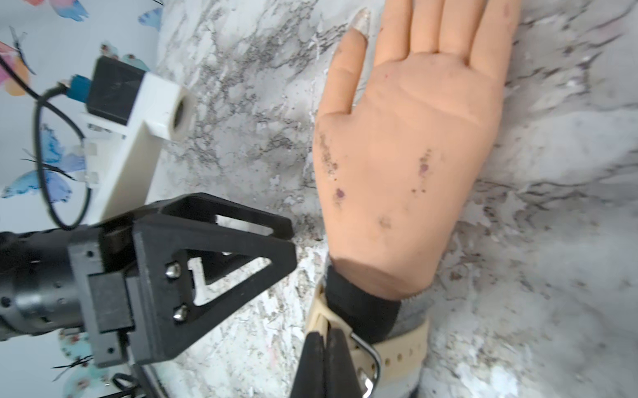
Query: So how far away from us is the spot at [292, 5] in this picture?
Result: 0.252 m
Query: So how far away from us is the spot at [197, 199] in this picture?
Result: 0.185 m
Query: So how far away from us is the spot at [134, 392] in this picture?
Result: 0.418 m
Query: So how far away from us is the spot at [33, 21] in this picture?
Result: 0.503 m
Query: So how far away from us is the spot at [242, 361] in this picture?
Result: 0.261 m
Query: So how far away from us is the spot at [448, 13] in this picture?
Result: 0.120 m
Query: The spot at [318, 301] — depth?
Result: 0.122 m
